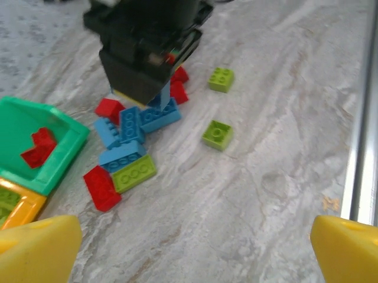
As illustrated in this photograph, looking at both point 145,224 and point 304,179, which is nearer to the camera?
point 304,179

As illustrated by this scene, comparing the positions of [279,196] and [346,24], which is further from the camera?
[346,24]

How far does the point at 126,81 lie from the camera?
0.201 meters

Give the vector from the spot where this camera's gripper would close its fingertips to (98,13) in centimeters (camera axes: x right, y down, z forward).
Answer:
(-6.7, -12.6, 6.9)

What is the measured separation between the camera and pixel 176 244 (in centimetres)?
28.2

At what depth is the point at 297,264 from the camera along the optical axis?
23.7 centimetres

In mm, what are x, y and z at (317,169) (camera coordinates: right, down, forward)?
(150, 33, 274)

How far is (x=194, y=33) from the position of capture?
0.193m

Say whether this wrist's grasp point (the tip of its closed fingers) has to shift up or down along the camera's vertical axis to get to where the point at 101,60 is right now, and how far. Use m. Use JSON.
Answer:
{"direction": "up", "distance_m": 0.103}

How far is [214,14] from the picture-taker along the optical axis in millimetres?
475

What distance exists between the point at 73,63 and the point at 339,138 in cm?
56.2

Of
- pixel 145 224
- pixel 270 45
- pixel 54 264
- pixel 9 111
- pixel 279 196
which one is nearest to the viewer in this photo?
pixel 54 264

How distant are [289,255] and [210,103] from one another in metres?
0.234

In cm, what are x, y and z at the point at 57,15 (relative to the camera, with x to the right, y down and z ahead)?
(-37.7, -35.3, 63.9)

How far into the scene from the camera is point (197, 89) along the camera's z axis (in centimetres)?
39.0

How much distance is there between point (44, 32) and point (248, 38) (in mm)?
552

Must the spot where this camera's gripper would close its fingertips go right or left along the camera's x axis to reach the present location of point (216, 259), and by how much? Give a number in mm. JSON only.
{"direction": "right", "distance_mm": 27}

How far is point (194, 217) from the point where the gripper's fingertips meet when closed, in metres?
0.207

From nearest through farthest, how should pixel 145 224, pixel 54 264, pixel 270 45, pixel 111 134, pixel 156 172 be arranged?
1. pixel 54 264
2. pixel 145 224
3. pixel 156 172
4. pixel 111 134
5. pixel 270 45

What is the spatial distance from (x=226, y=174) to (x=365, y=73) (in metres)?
0.238

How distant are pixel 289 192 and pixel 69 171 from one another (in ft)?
1.123

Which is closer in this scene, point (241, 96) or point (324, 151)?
point (324, 151)

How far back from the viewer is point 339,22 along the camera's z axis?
1.214ft

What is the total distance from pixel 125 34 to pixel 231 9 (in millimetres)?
389

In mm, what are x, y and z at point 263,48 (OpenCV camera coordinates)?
(121, -157, 390)

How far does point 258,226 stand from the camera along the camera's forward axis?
26.4 cm

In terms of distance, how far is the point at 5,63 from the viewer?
0.557m
